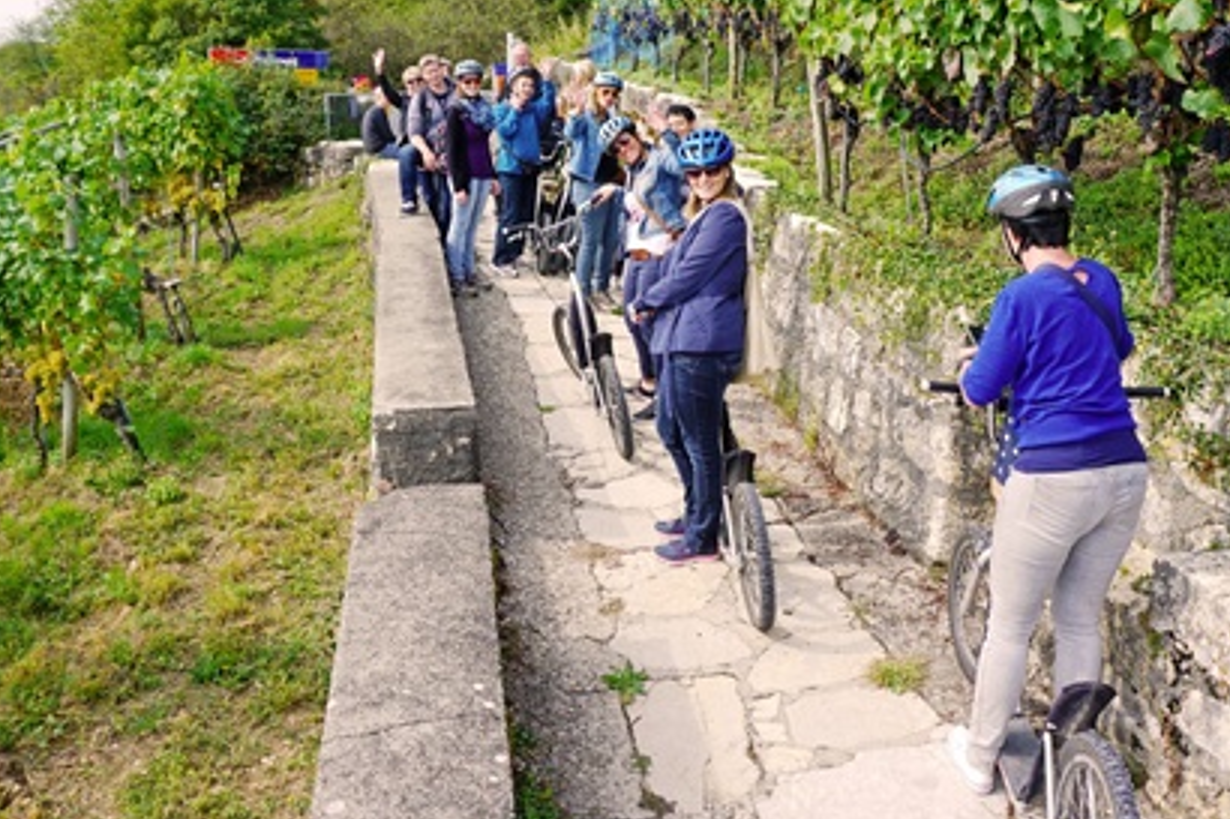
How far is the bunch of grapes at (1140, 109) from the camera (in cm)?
425.4
